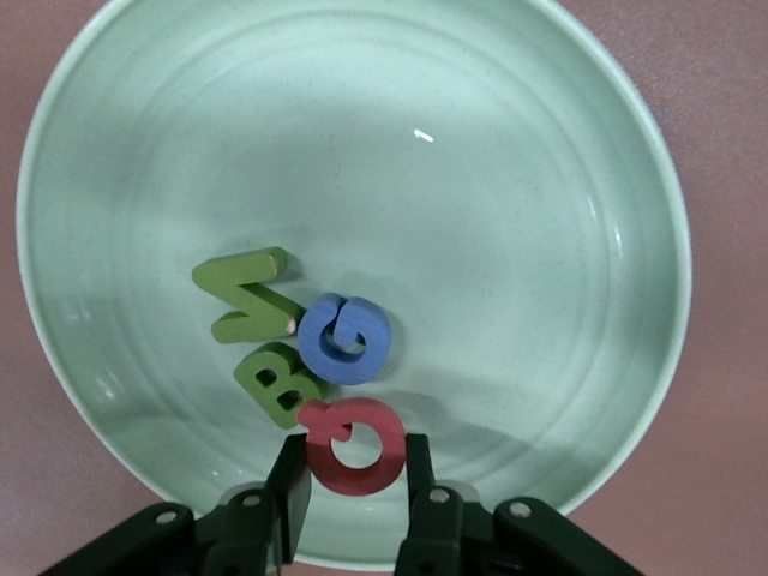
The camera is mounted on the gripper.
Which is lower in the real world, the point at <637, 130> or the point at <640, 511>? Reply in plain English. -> It's the point at <640, 511>.
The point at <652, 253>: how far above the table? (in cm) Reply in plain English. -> It's 2.2 cm up.
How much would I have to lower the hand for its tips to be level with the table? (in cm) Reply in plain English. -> The drop is 1.7 cm.
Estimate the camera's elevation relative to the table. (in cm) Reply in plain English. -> It's 14.9 cm up.
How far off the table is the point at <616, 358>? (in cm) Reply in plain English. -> It's 1.6 cm up.
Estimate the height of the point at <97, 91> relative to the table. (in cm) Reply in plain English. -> Its height is 1.9 cm.
